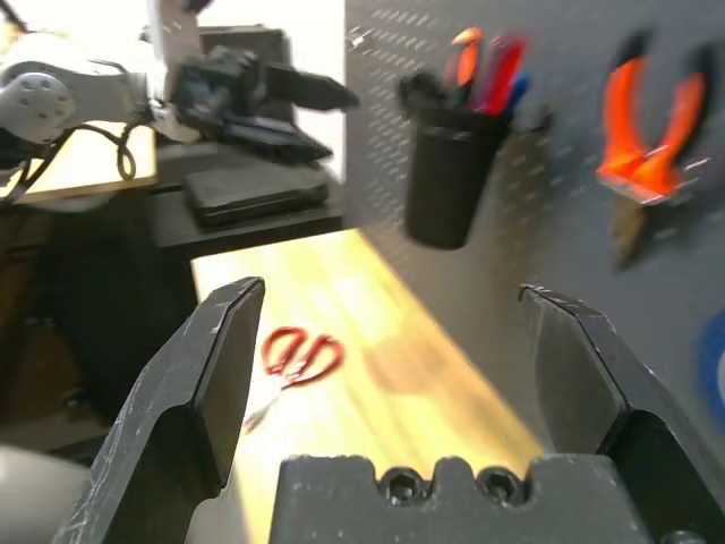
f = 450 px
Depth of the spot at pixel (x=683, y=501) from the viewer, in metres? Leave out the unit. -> 0.068
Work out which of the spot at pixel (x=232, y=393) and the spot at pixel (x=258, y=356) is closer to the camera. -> spot at pixel (x=232, y=393)
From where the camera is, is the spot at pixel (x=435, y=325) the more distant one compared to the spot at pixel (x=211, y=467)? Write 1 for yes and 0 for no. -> 1
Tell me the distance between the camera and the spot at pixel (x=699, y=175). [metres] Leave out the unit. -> 0.256
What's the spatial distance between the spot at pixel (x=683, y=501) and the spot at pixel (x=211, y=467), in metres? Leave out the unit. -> 0.080
